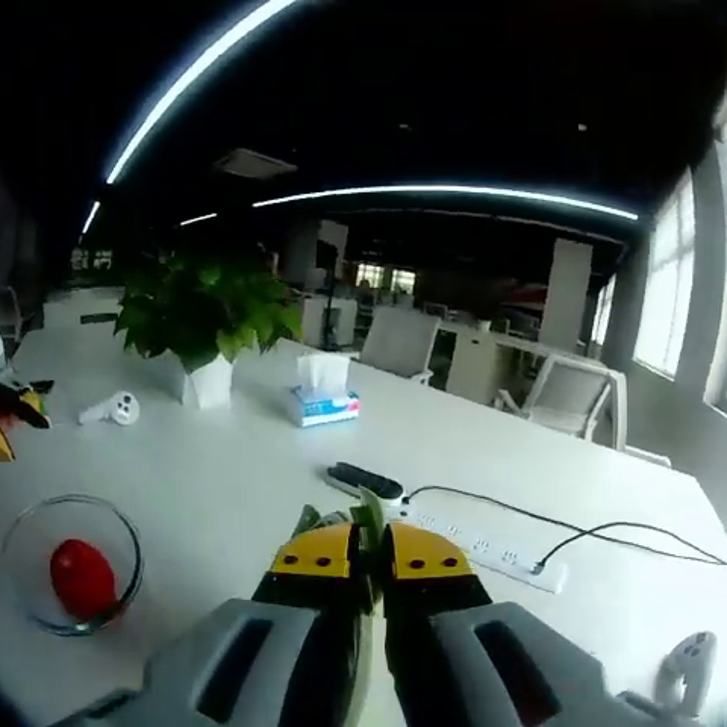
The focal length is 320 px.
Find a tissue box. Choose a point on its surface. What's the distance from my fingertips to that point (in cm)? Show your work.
Where the fingertips would meet: at (403, 504), depth ≈ 12.8 cm
Tissue box: at (324, 406), depth ≈ 62.8 cm
Ahead = object depth - fingertip depth = 62.8 - 12.8 = 50.0 cm
Right of the fingertips ≈ -11.4 cm
Down from the fingertips ≈ 1.0 cm
Total distance = sqrt(ahead^2 + right^2 + down^2) = sqrt(50.0^2 + (-11.4)^2 + 1.0^2) = 51.3 cm
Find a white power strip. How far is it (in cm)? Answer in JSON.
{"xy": [482, 547], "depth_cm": 36.1}
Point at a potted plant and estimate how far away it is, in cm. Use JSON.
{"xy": [200, 311], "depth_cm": 49.7}
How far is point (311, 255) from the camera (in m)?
5.560
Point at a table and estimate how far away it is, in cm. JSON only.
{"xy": [223, 468], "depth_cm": 43.4}
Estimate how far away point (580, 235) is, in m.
4.097
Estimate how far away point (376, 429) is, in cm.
66.9
